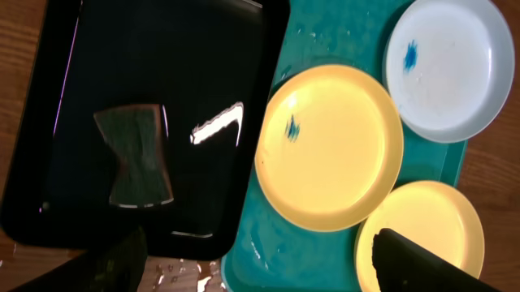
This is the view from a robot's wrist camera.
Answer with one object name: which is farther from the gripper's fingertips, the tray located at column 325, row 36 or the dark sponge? the tray
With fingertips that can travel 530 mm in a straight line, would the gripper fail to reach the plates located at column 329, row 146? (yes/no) no
